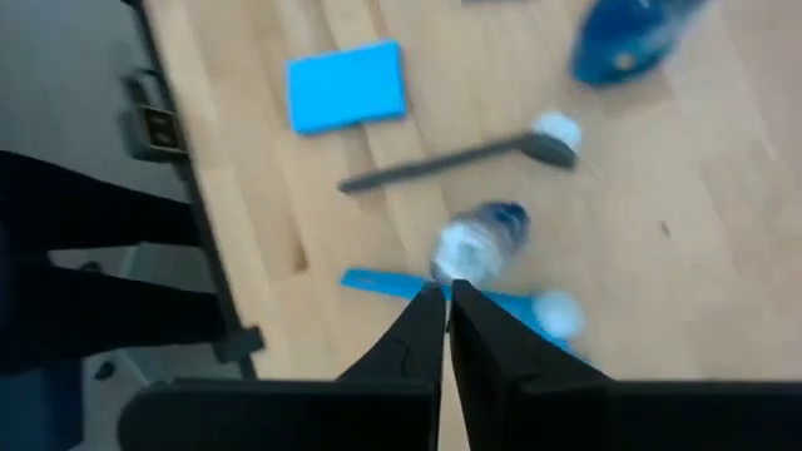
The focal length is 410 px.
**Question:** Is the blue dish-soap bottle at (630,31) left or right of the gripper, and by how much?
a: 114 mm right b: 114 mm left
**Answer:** a

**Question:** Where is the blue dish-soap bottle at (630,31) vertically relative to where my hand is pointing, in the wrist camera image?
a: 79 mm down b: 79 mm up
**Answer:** b

